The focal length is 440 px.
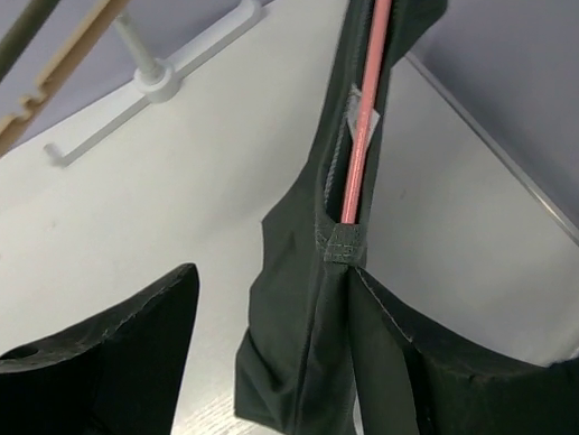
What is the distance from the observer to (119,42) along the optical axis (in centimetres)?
57.9

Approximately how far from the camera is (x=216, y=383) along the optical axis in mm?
486

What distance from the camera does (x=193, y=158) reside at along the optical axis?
586mm

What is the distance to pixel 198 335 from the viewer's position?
0.506 metres

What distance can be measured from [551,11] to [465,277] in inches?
10.95

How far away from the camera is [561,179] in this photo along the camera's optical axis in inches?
20.50

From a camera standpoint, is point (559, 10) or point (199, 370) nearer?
point (559, 10)

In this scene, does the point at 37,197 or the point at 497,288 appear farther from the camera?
the point at 37,197

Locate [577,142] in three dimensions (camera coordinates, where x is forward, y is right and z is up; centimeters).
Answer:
(46.9, 30.9, 8.0)

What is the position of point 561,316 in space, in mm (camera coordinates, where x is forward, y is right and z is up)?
(469, 292, -106)

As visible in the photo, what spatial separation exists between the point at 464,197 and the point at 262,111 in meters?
0.283

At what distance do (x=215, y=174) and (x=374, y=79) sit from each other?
0.450 metres

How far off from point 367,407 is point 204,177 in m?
0.493

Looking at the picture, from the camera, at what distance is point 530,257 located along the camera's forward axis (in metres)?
0.494

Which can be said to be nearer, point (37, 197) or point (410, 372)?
point (410, 372)

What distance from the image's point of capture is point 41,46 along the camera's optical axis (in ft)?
1.728

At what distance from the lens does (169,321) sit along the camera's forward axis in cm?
11.5
